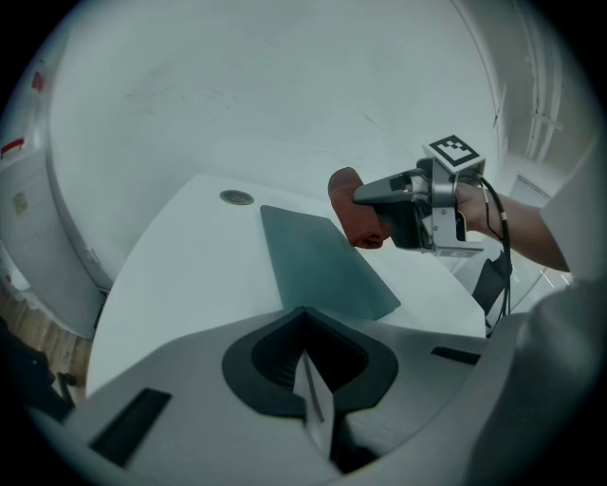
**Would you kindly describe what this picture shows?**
A person's hand works a gripper device holding a rolled reddish-brown item over a white table with a flat grey-green sheet on it, seen from a camera above another gripper.

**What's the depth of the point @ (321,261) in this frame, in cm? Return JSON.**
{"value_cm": 19.2}

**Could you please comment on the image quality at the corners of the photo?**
Dark, with heavy vignetting

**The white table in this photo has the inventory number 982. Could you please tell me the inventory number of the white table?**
It is 982.

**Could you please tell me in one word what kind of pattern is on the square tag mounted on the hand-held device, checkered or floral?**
Checkered

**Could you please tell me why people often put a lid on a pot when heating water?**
A lid traps heat, so the water boils faster.

